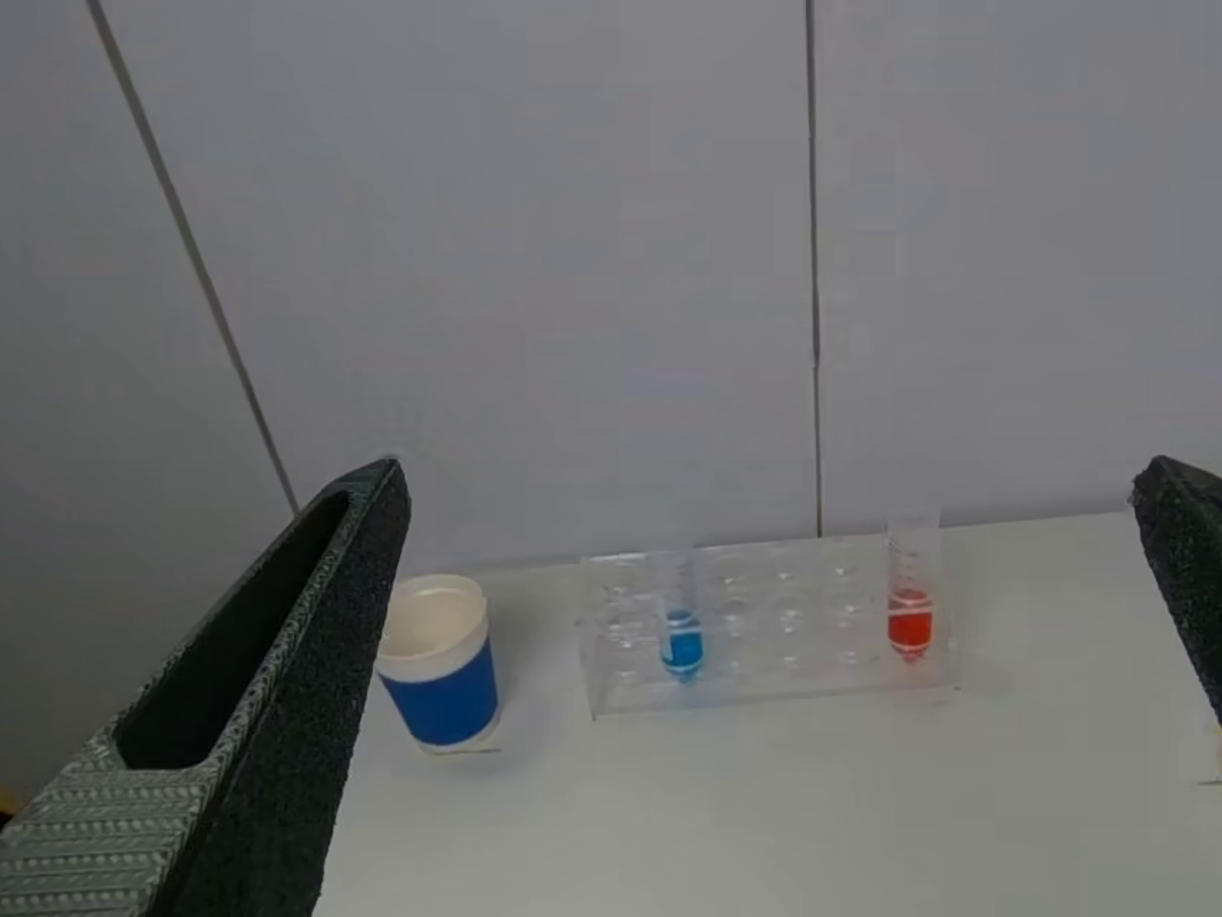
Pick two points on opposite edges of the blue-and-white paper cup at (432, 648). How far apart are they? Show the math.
Real size ≈ 10.9 cm
Opposite edges: (423, 577), (445, 751)
Apparent size = √((445 - 423)² + (751 - 577)²) = 175 px
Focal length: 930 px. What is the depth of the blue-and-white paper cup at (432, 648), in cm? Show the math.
Distance = focal length · real size / apparent size = 930 · 10.9 / 175 = 57.9 cm
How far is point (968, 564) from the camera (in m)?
0.68
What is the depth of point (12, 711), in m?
0.90
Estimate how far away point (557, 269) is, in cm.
60.9
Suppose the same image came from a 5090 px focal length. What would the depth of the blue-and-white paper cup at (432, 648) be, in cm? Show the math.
Distance = focal length · real size / apparent size = 5090 · 10.9 / 175 = 317.0 cm
